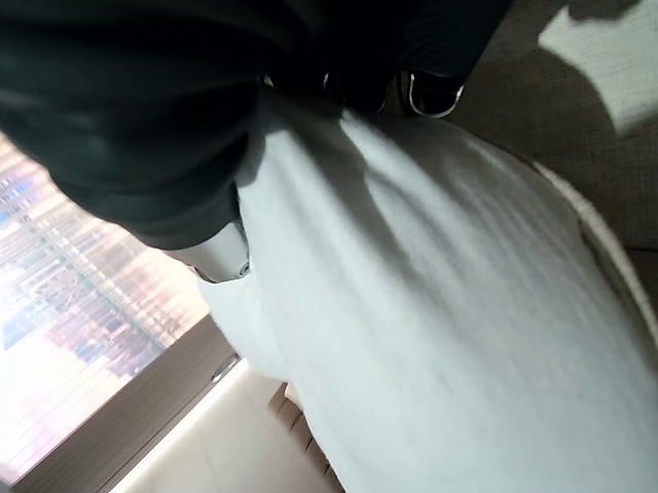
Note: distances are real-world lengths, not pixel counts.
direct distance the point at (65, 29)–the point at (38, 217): 43 inches
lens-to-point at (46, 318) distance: 36 inches
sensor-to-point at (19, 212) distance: 35 inches
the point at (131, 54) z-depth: 3 inches
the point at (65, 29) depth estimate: 3 inches
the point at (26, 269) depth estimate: 35 inches
